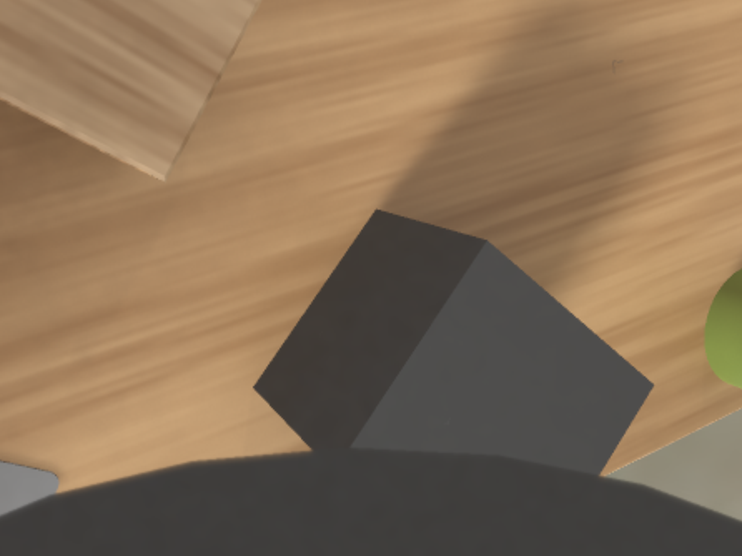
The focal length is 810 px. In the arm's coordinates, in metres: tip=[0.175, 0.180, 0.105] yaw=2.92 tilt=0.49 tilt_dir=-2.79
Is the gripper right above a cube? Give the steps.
Cube: at (103, 14)
Spot straight below the gripper: (157, 233)
Offset right in the image ≈ -0.016 m
Offset up in the image ≈ 0.050 m
Image right, in the arm's axes = (cos(yaw), sin(yaw)) = (cos(2.92), sin(2.92)) = (-0.976, 0.220)
Image up, in the arm's axes = (-sin(yaw), cos(yaw)) = (-0.220, -0.976)
Move = offset right × image right + offset up × image up = -0.016 × (-0.976, 0.220) + 0.050 × (-0.220, -0.976) = (0.005, -0.052) m
New position = tip + move = (0.175, 0.180) + (0.005, -0.052) = (0.180, 0.128) m
Length of the move = √(0.005² + (-0.052)²) = 0.052 m
Lined up (within 0.02 m)? 0.052 ≥ 0.02, so no
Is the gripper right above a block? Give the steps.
Block: at (448, 357)
Spot straight below the gripper: (157, 233)
Offset right in the image ≈ 0.051 m
Offset up in the image ≈ -0.023 m
Image right, in the arm's axes = (cos(yaw), sin(yaw)) = (cos(2.92), sin(2.92)) = (-0.976, 0.220)
Image up, in the arm's axes = (-sin(yaw), cos(yaw)) = (-0.220, -0.976)
Move = offset right × image right + offset up × image up = 0.051 × (-0.976, 0.220) + (-0.023) × (-0.220, -0.976) = (-0.045, 0.034) m
New position = tip + move = (0.175, 0.180) + (-0.045, 0.034) = (0.130, 0.214) m
Length of the move = √((-0.045)² + 0.034²) = 0.056 m
Lined up (within 0.02 m)? 0.056 ≥ 0.02, so no
